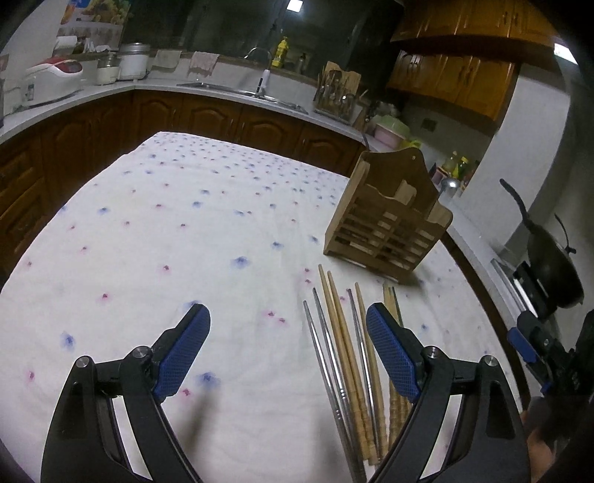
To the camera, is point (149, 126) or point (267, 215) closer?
point (267, 215)

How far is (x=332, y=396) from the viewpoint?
166 mm

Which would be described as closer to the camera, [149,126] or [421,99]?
[149,126]

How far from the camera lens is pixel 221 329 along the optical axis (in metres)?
0.185

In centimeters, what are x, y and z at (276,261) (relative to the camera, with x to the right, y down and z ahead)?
(-1.2, 2.0, 27.3)

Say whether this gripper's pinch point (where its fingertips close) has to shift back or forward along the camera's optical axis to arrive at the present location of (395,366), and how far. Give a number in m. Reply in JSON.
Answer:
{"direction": "back", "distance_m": 0.055}

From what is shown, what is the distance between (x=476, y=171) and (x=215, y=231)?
1.064 meters

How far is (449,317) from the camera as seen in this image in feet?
0.974

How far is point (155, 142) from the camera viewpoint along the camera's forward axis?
42.0 cm

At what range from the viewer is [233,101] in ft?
3.385

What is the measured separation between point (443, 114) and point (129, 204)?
71.47 inches

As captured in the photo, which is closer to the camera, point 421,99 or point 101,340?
point 101,340

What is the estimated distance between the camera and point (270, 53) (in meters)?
1.210

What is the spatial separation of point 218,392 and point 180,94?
1.348 metres

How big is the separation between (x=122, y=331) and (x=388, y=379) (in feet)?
0.842

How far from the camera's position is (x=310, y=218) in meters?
0.375

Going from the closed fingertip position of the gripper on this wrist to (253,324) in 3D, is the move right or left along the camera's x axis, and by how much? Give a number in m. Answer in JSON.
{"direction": "left", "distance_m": 0.030}

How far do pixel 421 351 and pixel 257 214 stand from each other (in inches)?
11.52

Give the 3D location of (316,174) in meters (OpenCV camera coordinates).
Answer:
(0.074, -0.173, 0.548)

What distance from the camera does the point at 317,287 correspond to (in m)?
0.263

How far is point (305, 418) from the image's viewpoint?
0.473ft

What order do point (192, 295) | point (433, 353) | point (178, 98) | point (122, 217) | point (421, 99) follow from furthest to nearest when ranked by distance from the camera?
point (421, 99) > point (178, 98) > point (122, 217) > point (192, 295) > point (433, 353)

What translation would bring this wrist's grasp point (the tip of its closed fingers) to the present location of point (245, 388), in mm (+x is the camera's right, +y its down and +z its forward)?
(-32, 78, 22)

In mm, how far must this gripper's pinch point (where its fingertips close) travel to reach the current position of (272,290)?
110

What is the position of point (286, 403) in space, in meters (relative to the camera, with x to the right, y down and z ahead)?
(0.000, 0.127, 0.152)

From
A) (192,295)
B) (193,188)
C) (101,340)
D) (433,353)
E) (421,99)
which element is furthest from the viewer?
(421,99)

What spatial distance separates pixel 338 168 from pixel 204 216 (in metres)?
1.185
